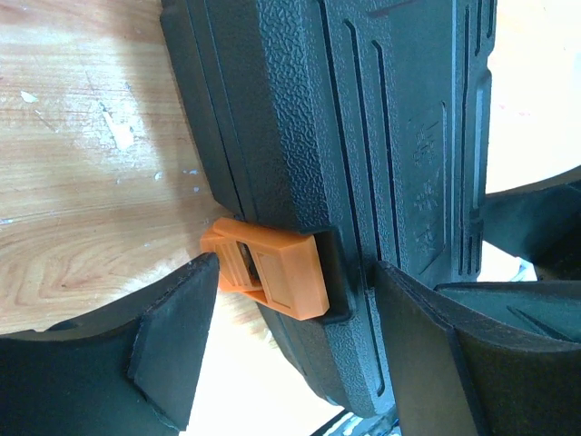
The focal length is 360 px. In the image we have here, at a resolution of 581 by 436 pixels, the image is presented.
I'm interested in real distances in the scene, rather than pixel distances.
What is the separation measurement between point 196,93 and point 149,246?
0.066m

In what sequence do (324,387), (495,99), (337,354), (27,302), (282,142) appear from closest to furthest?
(282,142) < (27,302) < (337,354) < (324,387) < (495,99)

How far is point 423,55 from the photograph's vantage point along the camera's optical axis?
0.129 meters

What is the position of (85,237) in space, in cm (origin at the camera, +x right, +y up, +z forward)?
(-7.7, -0.6, 12.8)

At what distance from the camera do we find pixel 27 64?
10.5 cm

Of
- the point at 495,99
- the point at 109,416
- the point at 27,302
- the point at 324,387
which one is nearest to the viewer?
the point at 109,416

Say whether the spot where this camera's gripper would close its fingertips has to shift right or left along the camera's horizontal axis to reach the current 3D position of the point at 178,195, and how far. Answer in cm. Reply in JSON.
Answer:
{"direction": "left", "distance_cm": 4.9}

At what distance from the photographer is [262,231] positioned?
0.410 ft

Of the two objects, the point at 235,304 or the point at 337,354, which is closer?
the point at 337,354

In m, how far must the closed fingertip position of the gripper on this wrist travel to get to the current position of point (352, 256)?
0.031

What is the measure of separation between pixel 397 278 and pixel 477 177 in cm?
10.4

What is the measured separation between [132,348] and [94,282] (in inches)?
2.94

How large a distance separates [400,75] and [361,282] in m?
0.076

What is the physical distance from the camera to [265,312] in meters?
0.182

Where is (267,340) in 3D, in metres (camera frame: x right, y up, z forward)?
(-0.017, -0.071, 0.210)

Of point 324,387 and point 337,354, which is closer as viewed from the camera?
point 337,354

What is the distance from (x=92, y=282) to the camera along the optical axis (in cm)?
13.4

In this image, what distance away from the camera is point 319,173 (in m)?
0.106

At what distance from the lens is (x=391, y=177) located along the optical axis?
0.443 feet

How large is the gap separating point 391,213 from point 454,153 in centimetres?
5.2

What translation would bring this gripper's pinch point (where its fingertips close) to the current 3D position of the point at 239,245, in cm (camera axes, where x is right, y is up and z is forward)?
(-2.1, 0.9, -1.5)

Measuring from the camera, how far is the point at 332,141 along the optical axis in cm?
10.8

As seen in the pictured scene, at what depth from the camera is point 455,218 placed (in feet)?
0.609

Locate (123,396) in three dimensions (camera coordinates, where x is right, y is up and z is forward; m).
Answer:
(-0.035, -0.035, 0.070)

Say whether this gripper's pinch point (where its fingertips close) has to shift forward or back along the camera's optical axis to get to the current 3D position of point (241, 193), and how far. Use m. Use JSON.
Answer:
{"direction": "back", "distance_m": 0.025}

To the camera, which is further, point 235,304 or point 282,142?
point 235,304
